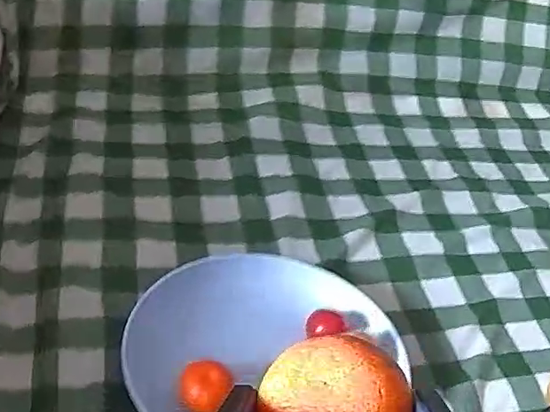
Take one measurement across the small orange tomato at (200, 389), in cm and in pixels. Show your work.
Real span ≈ 3.5 cm
Opposite edges: (187, 409), (219, 362)
Span in pixels = √((219 − 187)² + (409 − 362)²) = 57 px
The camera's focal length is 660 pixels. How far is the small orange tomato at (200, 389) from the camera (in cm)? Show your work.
Depth = focal length × real span / span in pixels = 660 × 3.5 / 57 = 40.5 cm
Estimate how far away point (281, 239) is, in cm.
55.2
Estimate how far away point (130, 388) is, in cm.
37.6
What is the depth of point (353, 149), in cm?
67.2
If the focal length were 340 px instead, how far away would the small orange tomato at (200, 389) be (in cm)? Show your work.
Depth = focal length × real span / span in pixels = 340 × 3.5 / 57 = 20.9 cm
